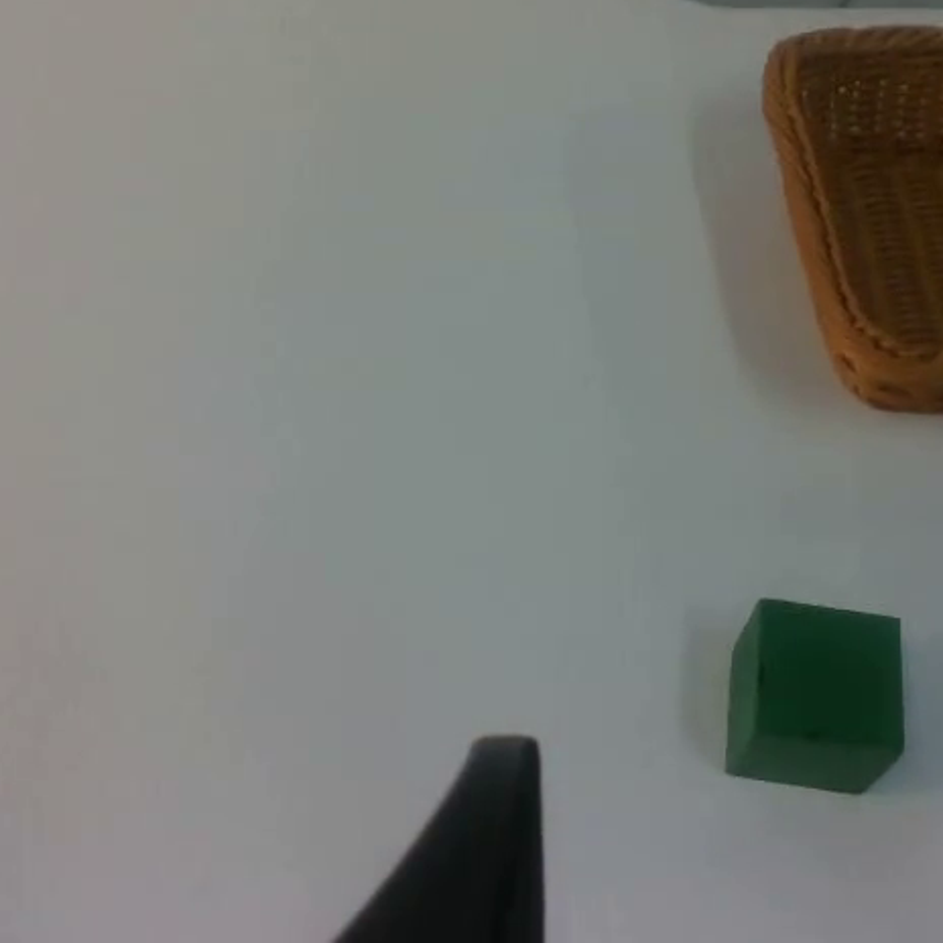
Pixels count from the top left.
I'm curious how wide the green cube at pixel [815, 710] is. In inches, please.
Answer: 2.4 inches
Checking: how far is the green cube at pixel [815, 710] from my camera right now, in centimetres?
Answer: 40.9 centimetres
